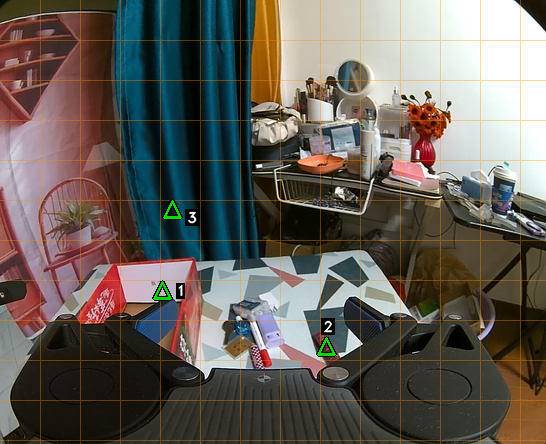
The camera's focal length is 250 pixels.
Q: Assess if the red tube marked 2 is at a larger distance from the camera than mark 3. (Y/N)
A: N
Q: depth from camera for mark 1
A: 25.1 inches
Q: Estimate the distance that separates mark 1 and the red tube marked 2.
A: 17.2 inches
